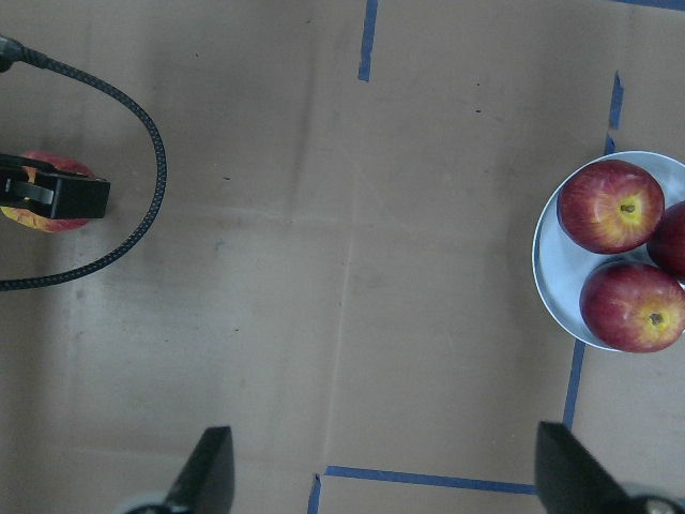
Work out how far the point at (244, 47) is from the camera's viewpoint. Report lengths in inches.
17.7 inches or so.
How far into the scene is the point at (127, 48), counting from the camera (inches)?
About 17.6 inches from the camera.
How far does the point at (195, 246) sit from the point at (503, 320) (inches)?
Estimated: 11.7 inches.
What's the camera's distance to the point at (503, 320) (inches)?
Depth: 18.6 inches.
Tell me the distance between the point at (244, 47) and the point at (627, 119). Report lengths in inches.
About 14.1 inches apart.
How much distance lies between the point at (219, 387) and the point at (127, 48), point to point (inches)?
Approximately 12.7 inches.
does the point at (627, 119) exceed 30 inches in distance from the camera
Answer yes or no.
No
